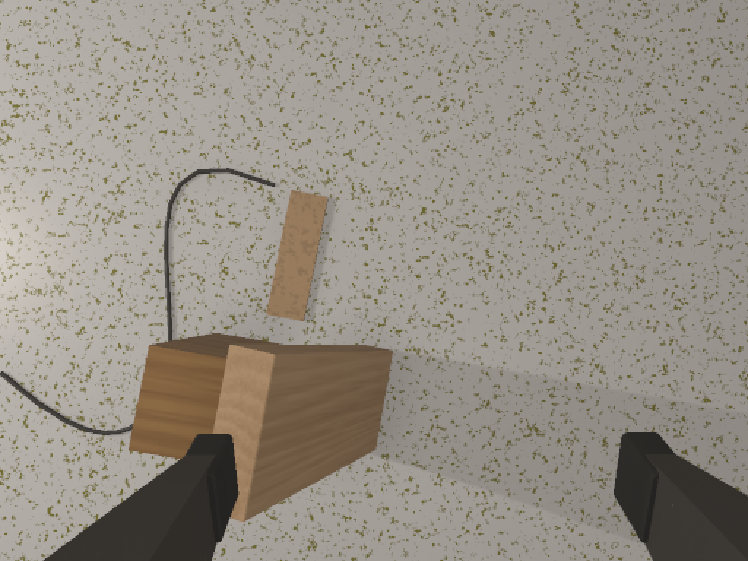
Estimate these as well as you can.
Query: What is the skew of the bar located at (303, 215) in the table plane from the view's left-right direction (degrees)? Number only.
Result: 79
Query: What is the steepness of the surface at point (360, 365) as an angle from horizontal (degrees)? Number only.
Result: 69
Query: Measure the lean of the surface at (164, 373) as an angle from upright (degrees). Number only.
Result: 90
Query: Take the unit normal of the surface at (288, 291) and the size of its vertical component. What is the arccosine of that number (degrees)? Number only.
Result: 0
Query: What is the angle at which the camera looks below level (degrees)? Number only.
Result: 87
